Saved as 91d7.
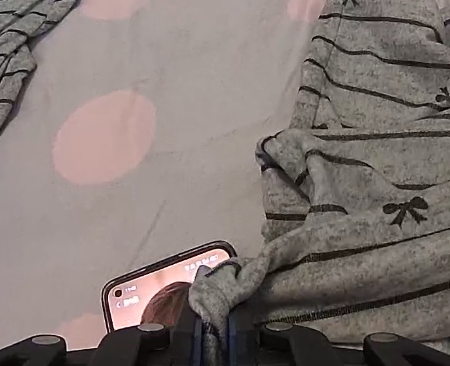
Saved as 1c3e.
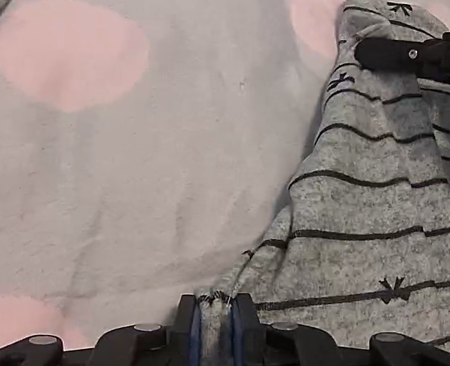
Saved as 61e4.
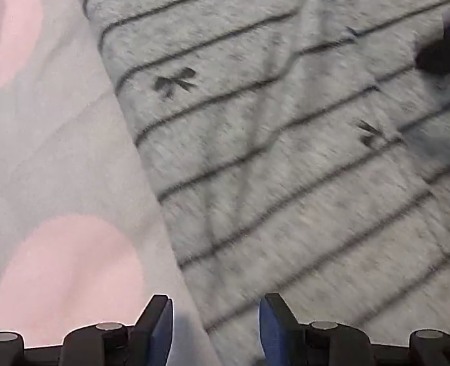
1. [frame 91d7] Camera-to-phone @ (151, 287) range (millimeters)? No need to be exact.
about 234 millimeters
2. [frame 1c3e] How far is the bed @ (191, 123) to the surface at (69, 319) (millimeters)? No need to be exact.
about 101 millimeters
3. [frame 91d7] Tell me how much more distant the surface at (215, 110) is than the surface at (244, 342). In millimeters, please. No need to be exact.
about 183 millimeters
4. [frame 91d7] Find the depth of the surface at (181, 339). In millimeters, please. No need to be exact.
about 106 millimeters
